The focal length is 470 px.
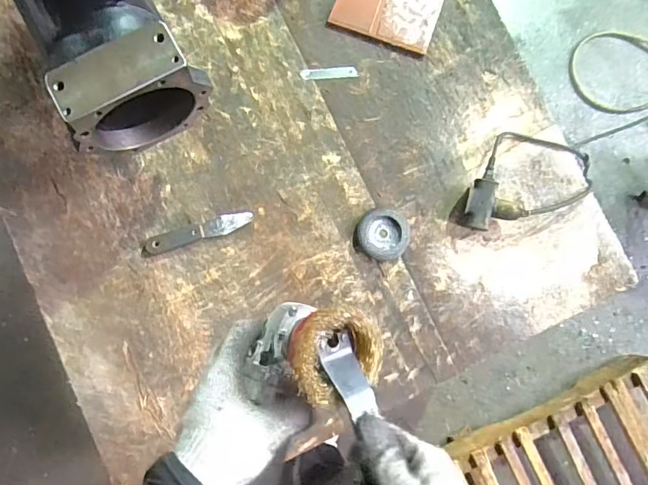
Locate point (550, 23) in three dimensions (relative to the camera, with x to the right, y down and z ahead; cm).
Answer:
(69.5, -67.6, 151.5)

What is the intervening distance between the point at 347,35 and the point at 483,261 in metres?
0.464

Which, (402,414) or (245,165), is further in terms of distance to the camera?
(402,414)

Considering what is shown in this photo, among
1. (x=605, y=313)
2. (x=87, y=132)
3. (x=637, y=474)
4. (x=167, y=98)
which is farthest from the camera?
(x=605, y=313)

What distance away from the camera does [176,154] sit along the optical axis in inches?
31.12

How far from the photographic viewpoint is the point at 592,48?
1.536 metres

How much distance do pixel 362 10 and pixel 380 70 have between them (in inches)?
4.40

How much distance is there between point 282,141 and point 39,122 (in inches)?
16.08

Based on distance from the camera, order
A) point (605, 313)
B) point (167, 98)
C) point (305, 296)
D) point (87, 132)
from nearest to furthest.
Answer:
point (87, 132)
point (167, 98)
point (305, 296)
point (605, 313)

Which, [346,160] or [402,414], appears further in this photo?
[402,414]

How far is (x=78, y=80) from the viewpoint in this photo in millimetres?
533

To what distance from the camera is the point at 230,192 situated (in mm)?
793

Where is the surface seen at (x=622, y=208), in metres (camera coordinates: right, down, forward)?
(0.879, -0.101, 1.470)

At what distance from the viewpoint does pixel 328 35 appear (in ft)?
2.772

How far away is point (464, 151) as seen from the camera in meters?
0.858

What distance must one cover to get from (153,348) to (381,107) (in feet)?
1.851

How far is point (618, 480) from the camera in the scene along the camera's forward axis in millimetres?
1226

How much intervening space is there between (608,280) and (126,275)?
32.27 inches

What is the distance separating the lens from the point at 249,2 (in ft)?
2.729

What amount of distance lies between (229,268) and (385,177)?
1.015ft

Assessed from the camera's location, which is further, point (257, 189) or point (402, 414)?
point (402, 414)

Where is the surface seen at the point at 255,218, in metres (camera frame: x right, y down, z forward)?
(-0.117, -0.041, 0.796)

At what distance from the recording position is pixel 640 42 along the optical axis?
5.123 ft
